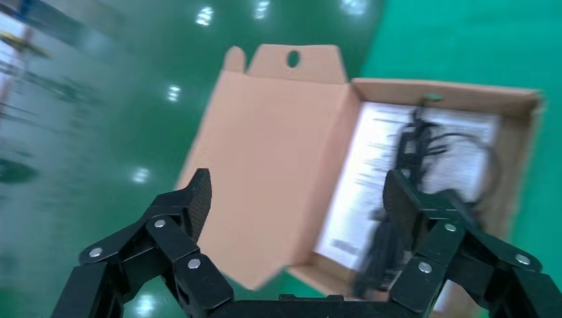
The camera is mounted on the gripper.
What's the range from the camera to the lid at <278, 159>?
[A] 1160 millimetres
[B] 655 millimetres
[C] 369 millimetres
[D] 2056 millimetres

C

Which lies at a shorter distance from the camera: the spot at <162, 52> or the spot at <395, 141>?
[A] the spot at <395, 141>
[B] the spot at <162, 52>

A

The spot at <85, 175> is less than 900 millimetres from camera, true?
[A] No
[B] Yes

B

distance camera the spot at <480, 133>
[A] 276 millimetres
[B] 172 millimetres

A

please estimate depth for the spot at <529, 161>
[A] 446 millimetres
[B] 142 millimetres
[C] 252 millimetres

C

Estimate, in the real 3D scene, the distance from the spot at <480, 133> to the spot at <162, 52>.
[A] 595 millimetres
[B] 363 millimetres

A

